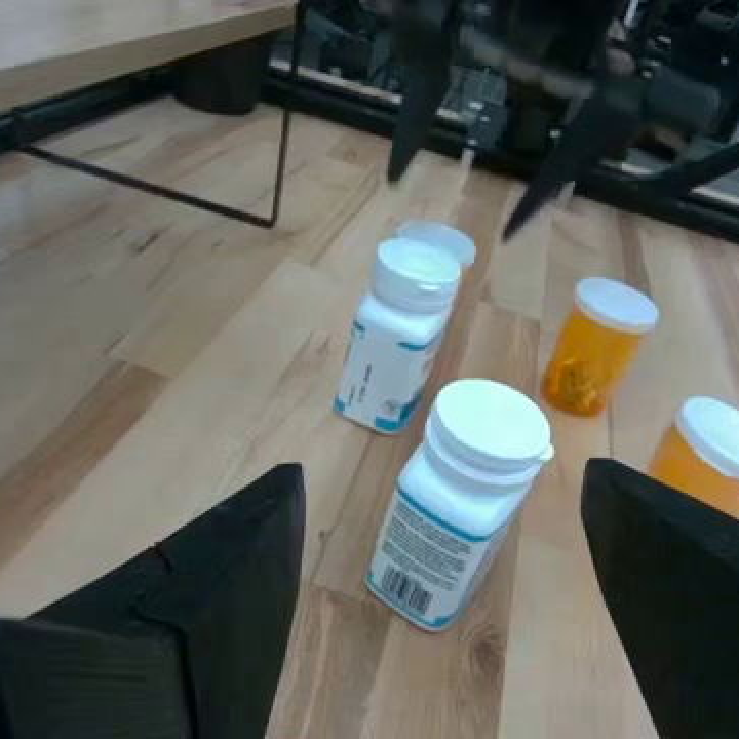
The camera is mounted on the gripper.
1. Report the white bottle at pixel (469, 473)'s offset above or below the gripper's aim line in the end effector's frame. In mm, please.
down by 44 mm
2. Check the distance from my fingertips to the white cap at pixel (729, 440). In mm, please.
approx. 197 mm
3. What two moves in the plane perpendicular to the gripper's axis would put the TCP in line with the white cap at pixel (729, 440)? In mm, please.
right by 126 mm, down by 57 mm
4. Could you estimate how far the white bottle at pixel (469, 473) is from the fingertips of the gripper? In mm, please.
approx. 99 mm
